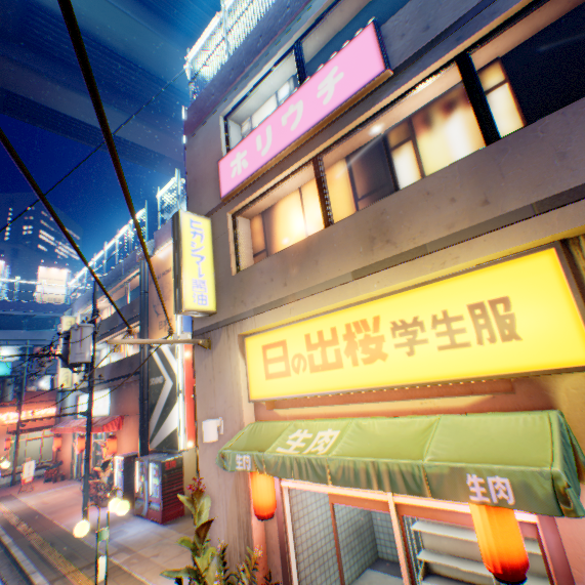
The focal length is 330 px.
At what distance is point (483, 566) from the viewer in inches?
248

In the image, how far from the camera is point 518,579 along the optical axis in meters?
3.52

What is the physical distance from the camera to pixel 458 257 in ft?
13.9

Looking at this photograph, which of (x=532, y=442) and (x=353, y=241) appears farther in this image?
(x=353, y=241)

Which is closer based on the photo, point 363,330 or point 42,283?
point 363,330

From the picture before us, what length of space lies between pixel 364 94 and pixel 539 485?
18.9ft

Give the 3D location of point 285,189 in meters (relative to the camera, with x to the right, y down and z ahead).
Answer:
(-0.16, -2.35, 7.34)

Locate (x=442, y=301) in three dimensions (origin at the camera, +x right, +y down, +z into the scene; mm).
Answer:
(2026, 118, 4444)

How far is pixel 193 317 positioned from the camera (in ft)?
28.3

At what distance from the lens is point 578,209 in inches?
136

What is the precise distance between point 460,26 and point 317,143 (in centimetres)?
269

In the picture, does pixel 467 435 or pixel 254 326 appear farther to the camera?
pixel 254 326

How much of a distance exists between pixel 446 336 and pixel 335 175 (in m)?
3.89

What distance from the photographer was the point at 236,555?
6535mm

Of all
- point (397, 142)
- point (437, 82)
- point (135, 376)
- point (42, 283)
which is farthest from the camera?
point (42, 283)

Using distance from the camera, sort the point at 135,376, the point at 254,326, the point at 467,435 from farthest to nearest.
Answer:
the point at 135,376 > the point at 254,326 > the point at 467,435

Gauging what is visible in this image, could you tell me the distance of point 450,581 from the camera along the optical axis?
664cm

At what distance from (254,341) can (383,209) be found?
377 cm

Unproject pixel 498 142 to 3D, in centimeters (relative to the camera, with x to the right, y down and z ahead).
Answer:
(257, -187, 404)

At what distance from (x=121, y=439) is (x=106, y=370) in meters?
4.65

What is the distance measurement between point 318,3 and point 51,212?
23.2 feet

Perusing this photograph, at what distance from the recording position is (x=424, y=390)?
4892mm

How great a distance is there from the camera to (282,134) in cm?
670
